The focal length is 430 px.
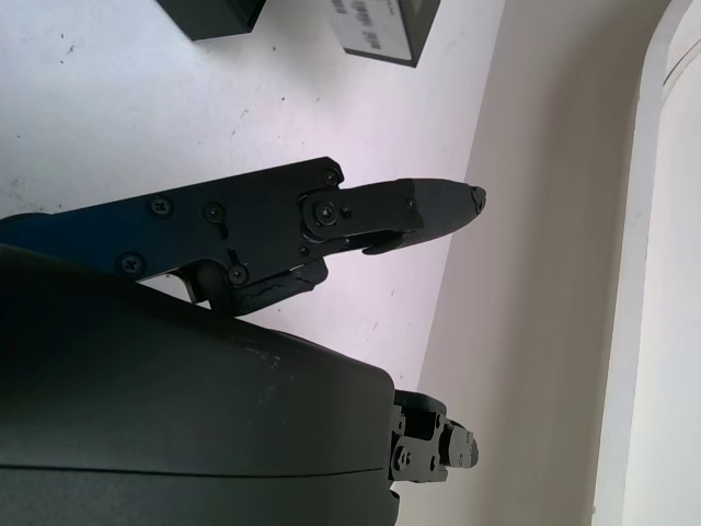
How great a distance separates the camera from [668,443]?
25.96 inches

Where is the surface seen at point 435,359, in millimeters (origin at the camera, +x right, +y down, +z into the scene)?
(122, 156, 699)

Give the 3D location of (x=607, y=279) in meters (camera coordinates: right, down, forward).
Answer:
(0.395, 0.026, 0.683)

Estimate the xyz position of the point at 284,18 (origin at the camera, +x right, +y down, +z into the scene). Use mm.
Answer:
(-50, -161, 280)

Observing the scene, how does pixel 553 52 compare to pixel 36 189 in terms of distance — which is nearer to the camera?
pixel 36 189

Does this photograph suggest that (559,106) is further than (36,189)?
Yes

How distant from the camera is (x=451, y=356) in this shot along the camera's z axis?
2.277ft

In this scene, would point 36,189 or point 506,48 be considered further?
point 506,48

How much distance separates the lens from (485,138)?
795 millimetres

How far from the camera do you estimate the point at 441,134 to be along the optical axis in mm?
625

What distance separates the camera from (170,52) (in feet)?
0.684

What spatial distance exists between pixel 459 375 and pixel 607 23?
2.390ft

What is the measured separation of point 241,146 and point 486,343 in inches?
21.48

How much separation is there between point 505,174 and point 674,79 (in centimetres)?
42.2

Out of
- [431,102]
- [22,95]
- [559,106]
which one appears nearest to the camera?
[22,95]

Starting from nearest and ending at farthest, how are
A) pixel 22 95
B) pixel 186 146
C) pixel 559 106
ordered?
pixel 22 95 → pixel 186 146 → pixel 559 106

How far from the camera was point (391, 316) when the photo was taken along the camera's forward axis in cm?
54.7

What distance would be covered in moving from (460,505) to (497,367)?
0.208 meters

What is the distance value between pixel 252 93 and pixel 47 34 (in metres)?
0.115

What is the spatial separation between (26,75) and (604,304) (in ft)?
2.413

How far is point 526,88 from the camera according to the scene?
0.811 meters

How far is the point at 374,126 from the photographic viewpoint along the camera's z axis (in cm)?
42.2

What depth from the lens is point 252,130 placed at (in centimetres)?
26.8
